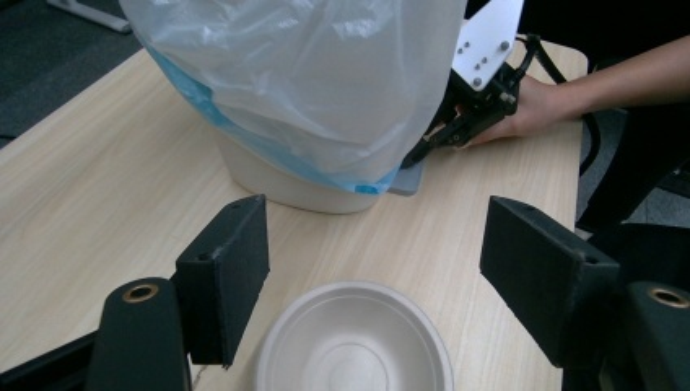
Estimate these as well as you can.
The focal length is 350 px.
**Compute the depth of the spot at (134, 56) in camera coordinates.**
around 49.4 cm

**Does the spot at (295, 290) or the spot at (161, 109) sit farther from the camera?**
the spot at (161, 109)

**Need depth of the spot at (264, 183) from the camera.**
around 33.6 cm

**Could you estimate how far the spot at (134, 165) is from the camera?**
around 38.5 cm

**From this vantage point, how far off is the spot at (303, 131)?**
around 22.8 cm

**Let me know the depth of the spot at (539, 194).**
around 38.8 cm

